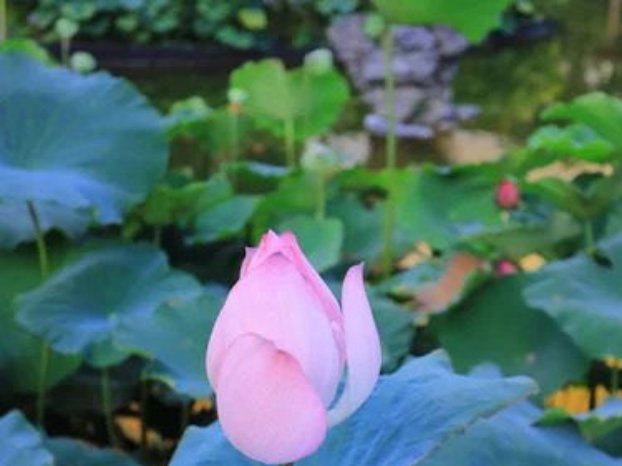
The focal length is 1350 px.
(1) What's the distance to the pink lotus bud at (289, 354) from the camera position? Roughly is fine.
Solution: 789 millimetres
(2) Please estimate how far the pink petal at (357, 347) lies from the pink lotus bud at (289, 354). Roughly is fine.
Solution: 43 millimetres
